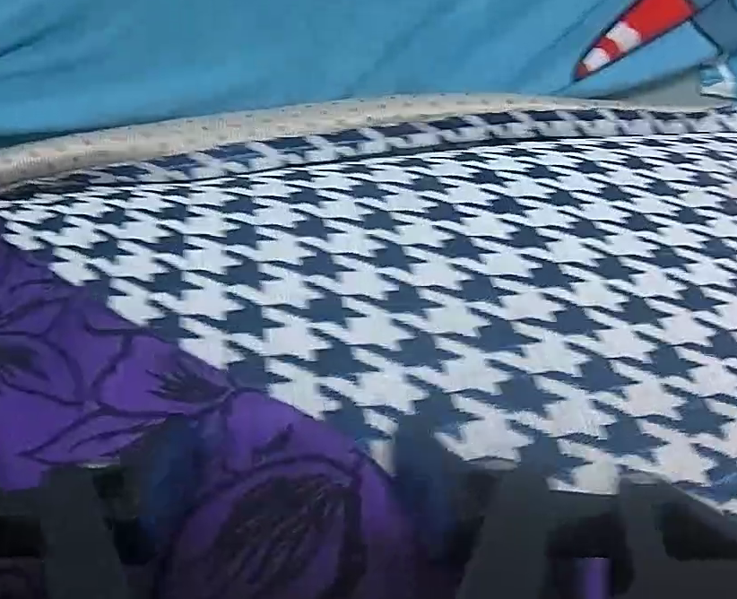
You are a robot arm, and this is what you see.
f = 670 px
[request] Camera distance of the surface at column 330, row 149, in inches? A rough figure will do.
[reply] 11
[request] Camera distance of the surface at column 467, row 494, in inches? A rough figure will do.
[reply] 4
[request] Camera distance of the surface at column 636, row 455, in inches? A rough figure will do.
[reply] 6
[request] Camera distance of the surface at column 353, row 363, in inches? A rough figure will do.
[reply] 7
[request] Camera distance of the surface at column 640, row 558, in inches? A rough figure will do.
[reply] 3
[request] Camera distance of the surface at column 240, row 263, in inches? A rough figure will do.
[reply] 9
[request] Find the depth of the surface at column 481, row 352. In inches, please. A rough figure will do.
[reply] 7
[request] What's the distance between the surface at column 636, row 455 and the surface at column 467, row 494, in inches? A rough figure will do.
[reply] 3
